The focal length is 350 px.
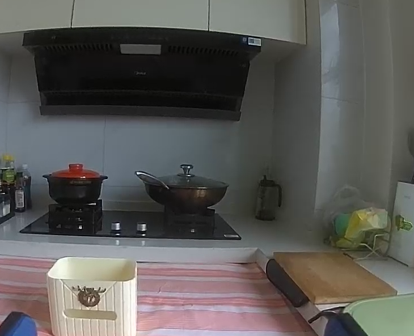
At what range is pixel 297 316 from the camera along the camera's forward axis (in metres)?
0.707

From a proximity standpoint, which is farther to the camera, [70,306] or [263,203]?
[263,203]

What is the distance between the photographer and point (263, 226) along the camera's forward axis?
4.480 feet

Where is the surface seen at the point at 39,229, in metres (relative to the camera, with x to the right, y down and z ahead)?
(-0.577, 0.202, 1.091)

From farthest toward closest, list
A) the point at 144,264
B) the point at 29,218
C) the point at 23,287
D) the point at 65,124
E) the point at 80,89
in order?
the point at 65,124, the point at 80,89, the point at 29,218, the point at 144,264, the point at 23,287

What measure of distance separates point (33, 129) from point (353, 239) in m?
1.404

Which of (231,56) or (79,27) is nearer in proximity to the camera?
(79,27)

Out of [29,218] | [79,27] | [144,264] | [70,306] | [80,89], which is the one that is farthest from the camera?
[80,89]

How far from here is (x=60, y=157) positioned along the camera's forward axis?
1.504 m

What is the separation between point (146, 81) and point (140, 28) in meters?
0.271

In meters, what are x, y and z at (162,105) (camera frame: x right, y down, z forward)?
(-0.186, -0.271, 1.483)

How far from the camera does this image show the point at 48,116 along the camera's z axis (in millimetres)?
1490

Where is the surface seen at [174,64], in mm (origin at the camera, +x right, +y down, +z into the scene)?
(-127, -426, 1379)

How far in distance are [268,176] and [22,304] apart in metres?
1.248

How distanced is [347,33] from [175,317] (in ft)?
3.706

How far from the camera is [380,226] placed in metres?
0.960

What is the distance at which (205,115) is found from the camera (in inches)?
60.24

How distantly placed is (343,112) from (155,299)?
903 mm

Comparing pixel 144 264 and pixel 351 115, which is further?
pixel 351 115

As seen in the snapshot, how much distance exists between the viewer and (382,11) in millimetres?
1046

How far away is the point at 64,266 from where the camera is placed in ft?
2.079

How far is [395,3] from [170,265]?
1183mm

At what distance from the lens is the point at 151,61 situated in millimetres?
1358
